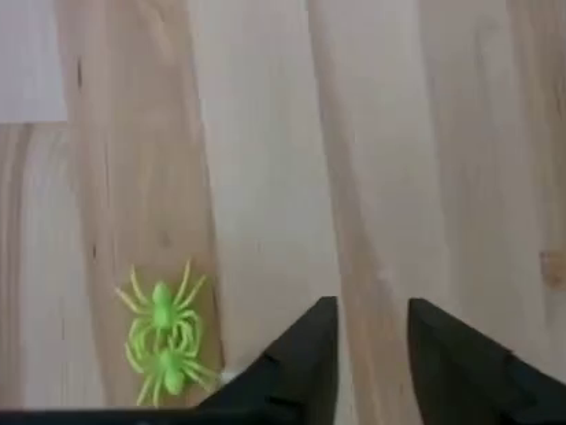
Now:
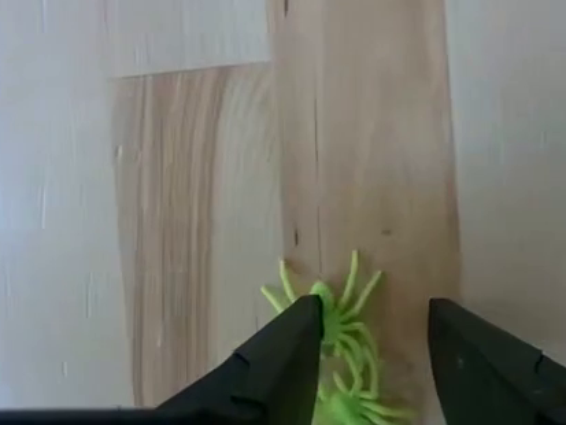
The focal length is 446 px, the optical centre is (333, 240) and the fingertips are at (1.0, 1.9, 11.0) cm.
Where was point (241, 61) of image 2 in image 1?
[42, 119]
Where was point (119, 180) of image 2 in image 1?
out of view
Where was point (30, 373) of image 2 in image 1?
out of view
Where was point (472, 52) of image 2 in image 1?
[218, 122]
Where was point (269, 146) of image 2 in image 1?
[69, 184]
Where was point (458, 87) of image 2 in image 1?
[210, 145]
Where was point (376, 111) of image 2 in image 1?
[152, 160]
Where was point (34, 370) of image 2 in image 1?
out of view
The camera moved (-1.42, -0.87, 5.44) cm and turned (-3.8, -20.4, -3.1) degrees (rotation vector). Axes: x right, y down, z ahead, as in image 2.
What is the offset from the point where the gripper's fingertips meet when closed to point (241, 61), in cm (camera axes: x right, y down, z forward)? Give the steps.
Match in image 1: (42, 119)
Lens distortion: small
With the camera's turn undone = (42, 119) rotated by (3.8, 20.4, 3.1) degrees = (235, 96)
Parallax in y = 96 − 61 = 35 px
Pixels from centre = 96 − 240 = -144 px
Depth = (focal length × move down − pixels from centre × move ahead) / parallax = (446 × (-0.87) − (-144) × 5.44) / 35 = (-388.02 − (-783.36)) / 35 = 395.34 / 35 = 11.3 cm
Right of the camera = (x − centre x) × depth / focal length = (241 − 333) × 11.3 / 446 = -2.3 cm
Down from the camera = (y − centre y) × depth / focal length = (61 − 240) × 11.3 / 446 = -4.5 cm
From the fingertips = (right, down, depth) − fingertips = (-2.3, -4.5, 11.3) − (1.0, 1.9, 11.0) = (-3.3, -6.4, 0.3) cm
Would the fingertips close on that exact spot? no
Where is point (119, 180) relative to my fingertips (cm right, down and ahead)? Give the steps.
Match in image 1: out of view, so can't triangulate
Depth by eye ≈ 11.4 cm
Right of the camera = (x − centre x) × depth / focal length = (119 − 333) × 11.4 / 446 = -5.5 cm
Down from the camera = (y − centre y) × depth / focal length = (180 − 240) × 11.4 / 446 = -1.5 cm
From the fingertips = (right, down, depth) − fingertips = (-5.5, -1.5, 11.4) − (1.0, 1.9, 11.0) = (-6.5, -3.4, 0.4) cm
Would the fingertips close on that exact spot? no
